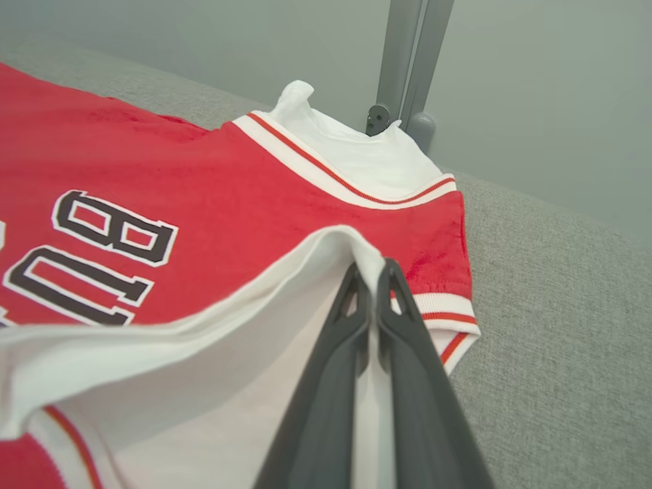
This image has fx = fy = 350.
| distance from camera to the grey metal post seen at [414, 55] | 46 cm |
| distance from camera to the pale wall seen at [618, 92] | 37 cm |
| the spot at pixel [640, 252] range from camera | 22 cm |
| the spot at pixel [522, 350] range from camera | 16 cm |
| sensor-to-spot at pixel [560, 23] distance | 36 cm |
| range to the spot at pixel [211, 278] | 17 cm |
